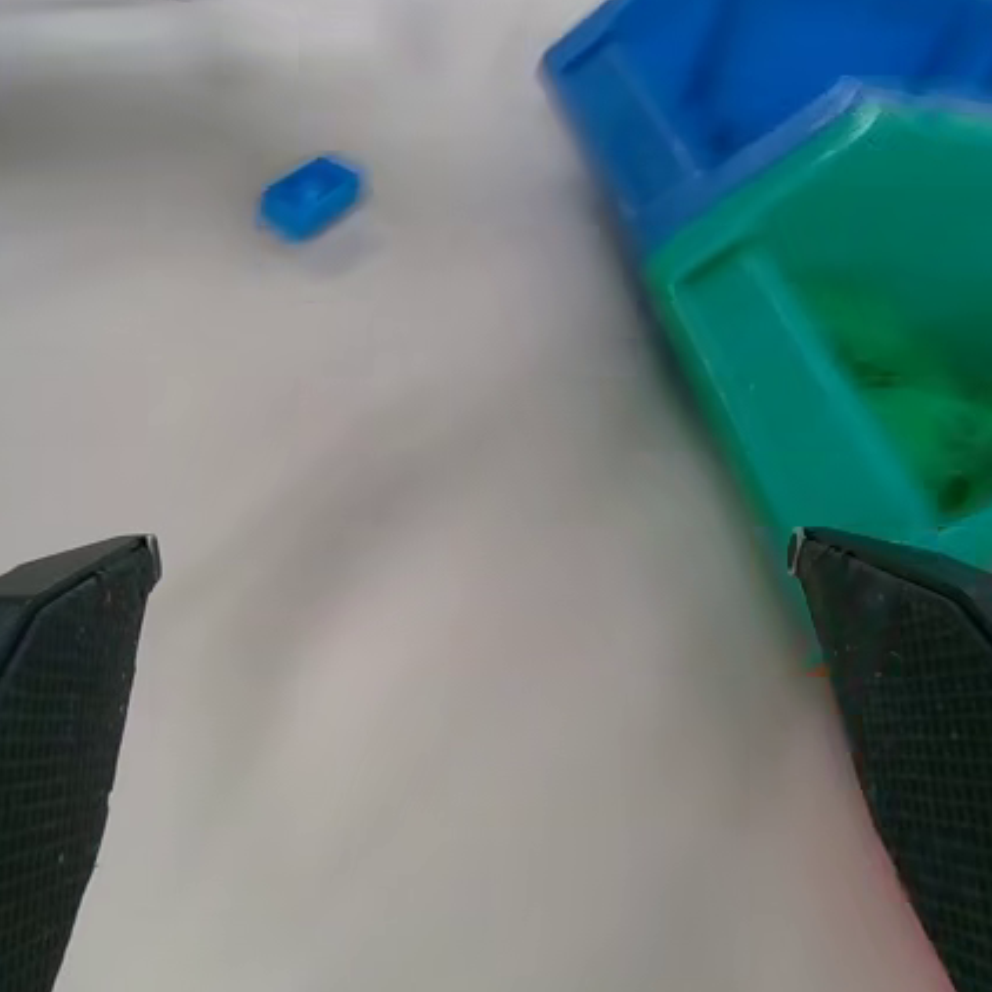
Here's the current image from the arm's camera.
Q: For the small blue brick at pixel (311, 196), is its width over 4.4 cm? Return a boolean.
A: false
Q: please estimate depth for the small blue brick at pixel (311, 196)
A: Looks like 10.4 in.
